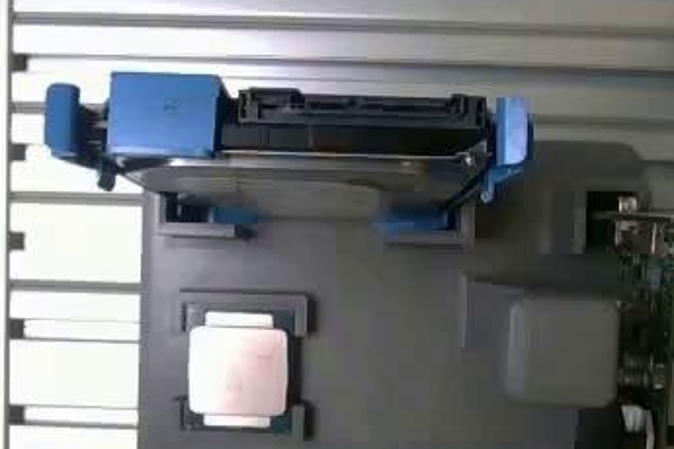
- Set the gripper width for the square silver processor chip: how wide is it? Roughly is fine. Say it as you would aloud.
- Forty-two millimetres
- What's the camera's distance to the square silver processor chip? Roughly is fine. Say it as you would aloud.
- Three hundred twenty-five millimetres
